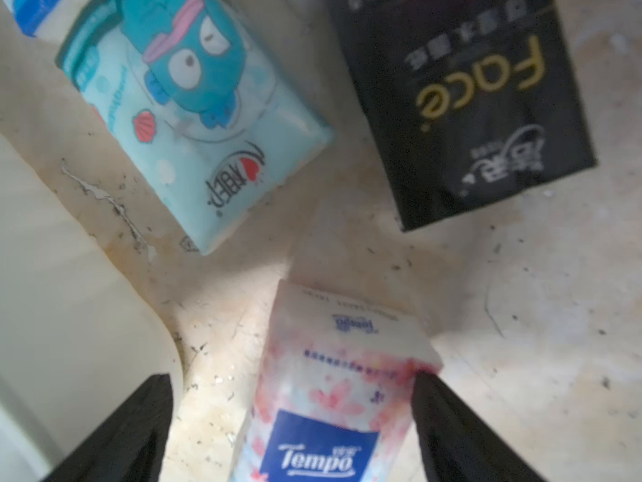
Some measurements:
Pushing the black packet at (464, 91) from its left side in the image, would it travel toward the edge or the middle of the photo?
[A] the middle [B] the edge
B
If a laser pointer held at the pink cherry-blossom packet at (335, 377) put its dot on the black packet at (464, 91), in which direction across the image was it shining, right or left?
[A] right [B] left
A
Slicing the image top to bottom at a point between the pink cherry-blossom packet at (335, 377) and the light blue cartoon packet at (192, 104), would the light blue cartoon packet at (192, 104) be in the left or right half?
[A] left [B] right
A
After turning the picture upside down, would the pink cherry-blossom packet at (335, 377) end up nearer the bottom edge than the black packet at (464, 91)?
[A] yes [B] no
B
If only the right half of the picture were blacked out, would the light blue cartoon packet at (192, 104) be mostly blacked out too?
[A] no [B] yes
A
